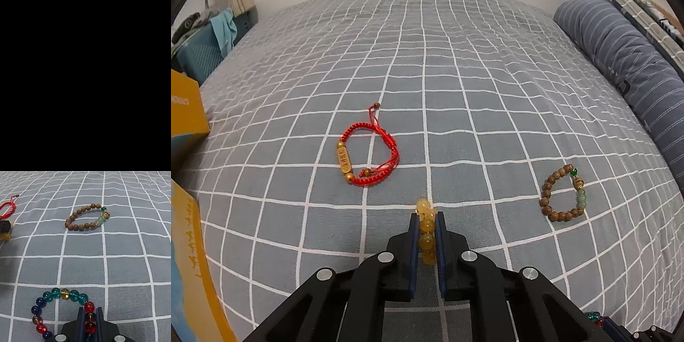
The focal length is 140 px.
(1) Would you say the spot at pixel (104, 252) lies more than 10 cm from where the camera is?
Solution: yes
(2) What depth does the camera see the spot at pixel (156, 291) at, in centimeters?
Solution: 13.0 cm
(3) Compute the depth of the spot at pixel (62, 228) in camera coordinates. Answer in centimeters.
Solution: 19.3 cm
